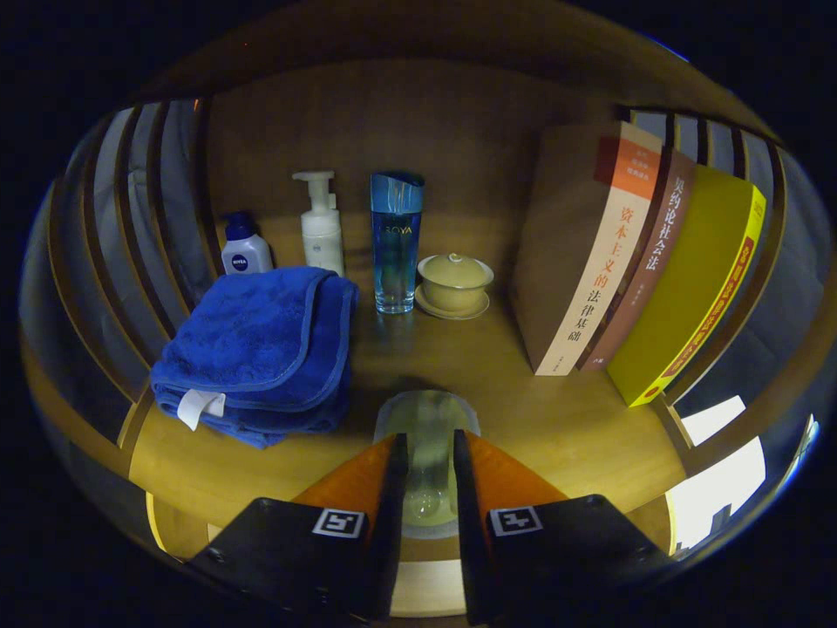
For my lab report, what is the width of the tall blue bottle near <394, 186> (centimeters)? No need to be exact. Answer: 5
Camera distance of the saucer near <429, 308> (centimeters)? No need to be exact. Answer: 33
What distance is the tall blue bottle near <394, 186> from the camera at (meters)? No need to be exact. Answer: 0.23
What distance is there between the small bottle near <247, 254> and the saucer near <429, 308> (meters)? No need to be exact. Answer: 0.23
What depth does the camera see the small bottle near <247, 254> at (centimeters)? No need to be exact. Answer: 28
